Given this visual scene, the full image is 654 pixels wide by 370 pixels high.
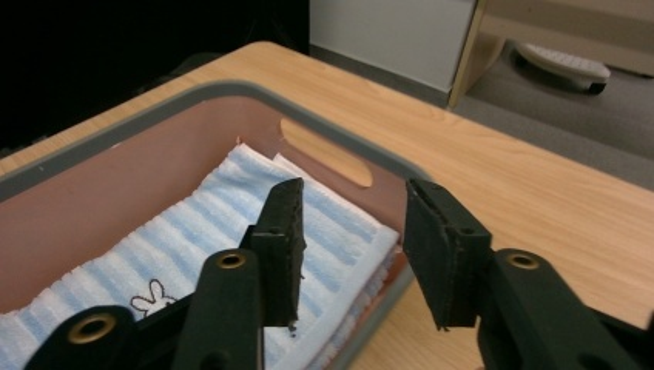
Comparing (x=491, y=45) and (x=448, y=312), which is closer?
(x=448, y=312)

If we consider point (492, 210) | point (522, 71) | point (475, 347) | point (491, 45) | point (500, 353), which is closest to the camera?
point (500, 353)

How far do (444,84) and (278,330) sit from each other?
4.349 ft

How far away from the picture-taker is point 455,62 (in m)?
1.247

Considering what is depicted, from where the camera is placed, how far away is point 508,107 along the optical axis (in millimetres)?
1371

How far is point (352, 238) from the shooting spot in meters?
0.212

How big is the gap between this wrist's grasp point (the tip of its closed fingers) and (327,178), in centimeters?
12.1

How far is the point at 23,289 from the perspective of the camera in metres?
0.200

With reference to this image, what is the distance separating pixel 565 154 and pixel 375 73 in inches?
30.64

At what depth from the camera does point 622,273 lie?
0.233 meters

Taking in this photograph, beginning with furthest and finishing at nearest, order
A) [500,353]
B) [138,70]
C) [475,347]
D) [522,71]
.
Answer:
1. [522,71]
2. [138,70]
3. [475,347]
4. [500,353]

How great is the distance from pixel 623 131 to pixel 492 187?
1.394 m

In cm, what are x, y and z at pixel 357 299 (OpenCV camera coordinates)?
(1.8, 6.7, 19.3)

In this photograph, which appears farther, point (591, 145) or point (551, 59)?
point (551, 59)

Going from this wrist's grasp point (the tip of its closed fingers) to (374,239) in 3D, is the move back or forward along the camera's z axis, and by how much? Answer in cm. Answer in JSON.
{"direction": "forward", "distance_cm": 9.4}

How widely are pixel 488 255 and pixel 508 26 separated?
1281 millimetres

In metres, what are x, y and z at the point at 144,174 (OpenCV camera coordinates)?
(-0.127, -0.007, 0.233)

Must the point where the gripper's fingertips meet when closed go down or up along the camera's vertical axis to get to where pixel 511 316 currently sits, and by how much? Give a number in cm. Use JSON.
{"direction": "down", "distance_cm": 1.7}

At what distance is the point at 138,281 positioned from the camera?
0.659ft

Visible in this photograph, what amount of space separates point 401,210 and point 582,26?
116.4cm

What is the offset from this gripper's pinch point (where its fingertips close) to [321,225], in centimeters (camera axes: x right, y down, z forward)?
(-1.2, 2.1, 11.1)

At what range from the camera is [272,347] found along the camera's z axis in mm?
183

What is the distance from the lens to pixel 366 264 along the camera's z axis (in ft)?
0.654

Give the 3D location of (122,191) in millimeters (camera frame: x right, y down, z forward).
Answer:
(-138, 5, 226)

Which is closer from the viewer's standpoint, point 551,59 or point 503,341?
point 503,341

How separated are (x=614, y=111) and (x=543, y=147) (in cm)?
43.1

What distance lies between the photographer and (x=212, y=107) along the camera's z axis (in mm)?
246
